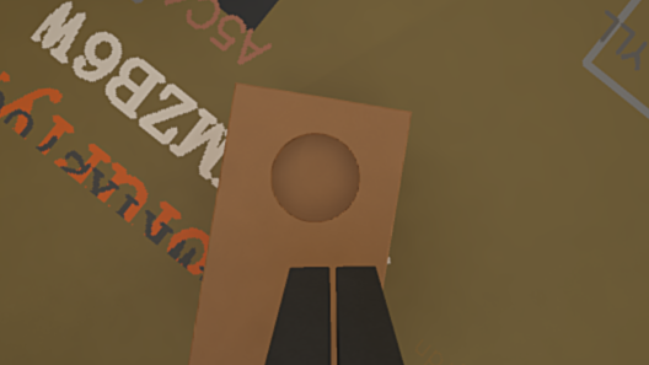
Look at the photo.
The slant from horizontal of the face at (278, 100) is 0 deg.
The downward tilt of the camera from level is 89 deg.
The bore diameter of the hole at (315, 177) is 23mm.
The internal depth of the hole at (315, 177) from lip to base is 4mm.
